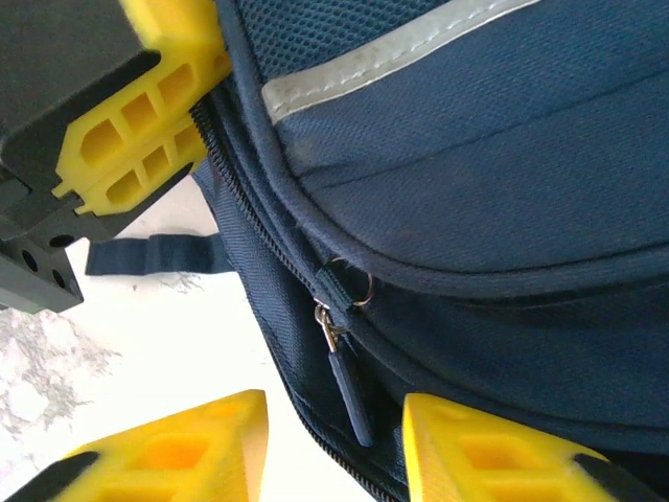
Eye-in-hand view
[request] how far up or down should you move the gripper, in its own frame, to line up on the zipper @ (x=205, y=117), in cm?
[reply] Go 5.9 cm up.
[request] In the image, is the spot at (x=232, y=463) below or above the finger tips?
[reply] In the image, the spot at (x=232, y=463) is below the finger tips.
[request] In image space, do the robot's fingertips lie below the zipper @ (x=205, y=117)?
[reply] Yes.
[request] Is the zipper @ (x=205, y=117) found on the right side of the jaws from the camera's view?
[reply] No
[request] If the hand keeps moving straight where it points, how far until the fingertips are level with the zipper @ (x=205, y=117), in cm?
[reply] About 4.3 cm, forward only.
